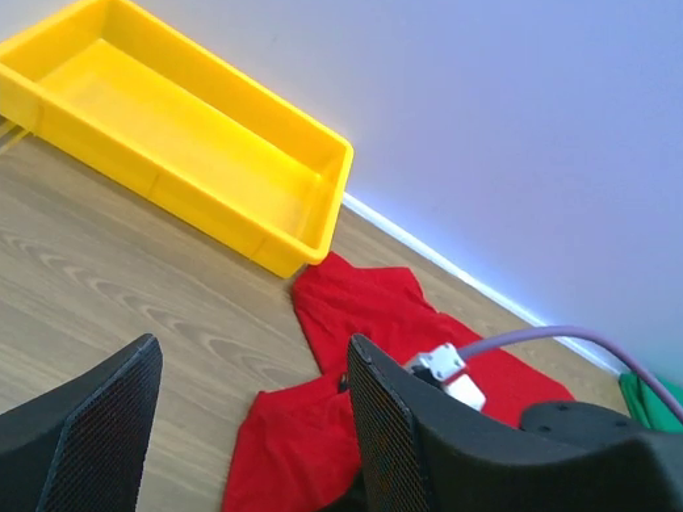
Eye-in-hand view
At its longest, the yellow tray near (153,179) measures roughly 37.6 cm.
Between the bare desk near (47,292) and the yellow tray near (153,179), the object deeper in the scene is the yellow tray.
